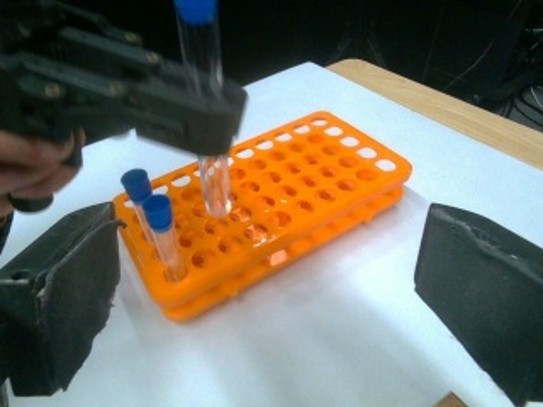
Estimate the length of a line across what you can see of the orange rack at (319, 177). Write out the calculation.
Physical size ≈ 23.8 cm
Edge pixels: (135, 266), (384, 148)
Size in pixels = √((384 − 135)² + (266 − 148)²) = 276 px
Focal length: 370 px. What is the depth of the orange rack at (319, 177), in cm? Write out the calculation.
Depth = focal length × physical size / size in pixels = 370 × 23.8 / 276 = 31.9 cm
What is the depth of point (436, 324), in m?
0.262
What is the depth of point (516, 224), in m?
0.317
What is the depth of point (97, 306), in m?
0.081
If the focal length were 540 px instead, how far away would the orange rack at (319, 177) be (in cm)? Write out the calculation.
Depth = focal length × physical size / size in pixels = 540 × 23.8 / 276 = 46.6 cm
